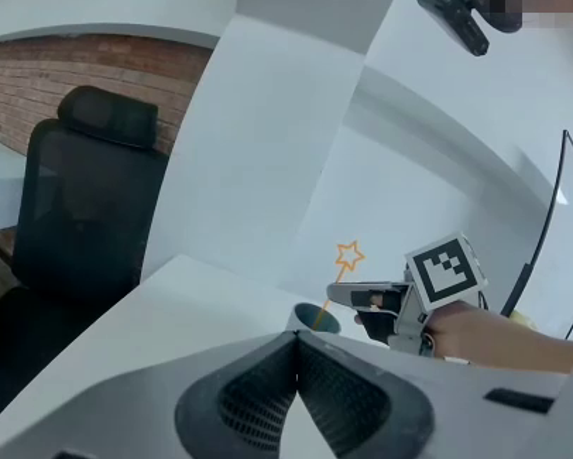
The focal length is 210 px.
the white table at x=154, y=315/pixel x=390, y=167 farther from lens: pixel x=390, y=167
closer to viewer pixel x=258, y=95 vs the cup at x=309, y=318: cup at x=309, y=318
distance camera to pixel x=187, y=346 (metres): 0.298
pixel x=253, y=133 depth (from camera) (metres): 0.531
pixel x=95, y=215 camera depth (metres): 0.567
estimated 3D distance, the cup at x=309, y=318 to the white table at x=154, y=315 (metres): 0.268
pixel x=160, y=253 distance from lens (metres): 0.591
